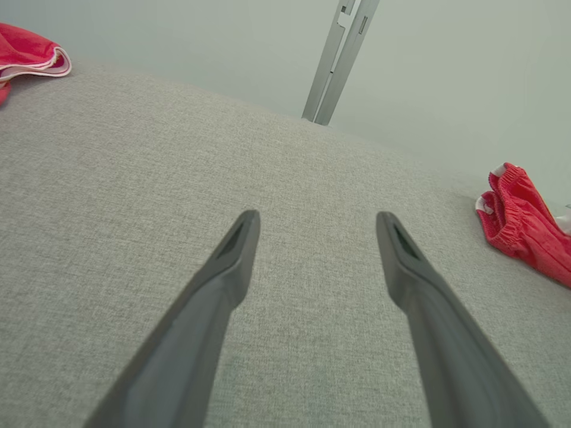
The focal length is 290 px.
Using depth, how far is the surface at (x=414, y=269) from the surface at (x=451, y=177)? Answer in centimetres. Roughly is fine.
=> 40 cm
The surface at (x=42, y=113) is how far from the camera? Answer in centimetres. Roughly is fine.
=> 26 cm
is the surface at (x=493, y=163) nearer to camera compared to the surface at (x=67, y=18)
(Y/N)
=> N
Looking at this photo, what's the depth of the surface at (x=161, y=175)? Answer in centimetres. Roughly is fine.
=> 24 cm
